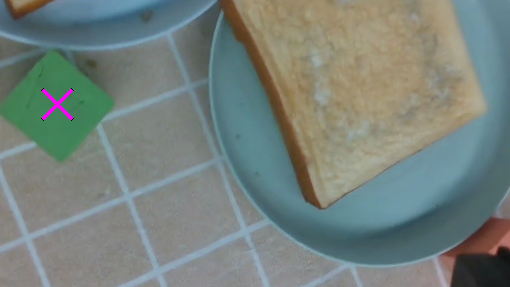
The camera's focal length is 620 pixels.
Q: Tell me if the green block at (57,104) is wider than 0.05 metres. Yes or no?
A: No
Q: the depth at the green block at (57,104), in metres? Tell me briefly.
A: Relative to the camera, the green block at (57,104) sits at a depth of 0.266 metres.
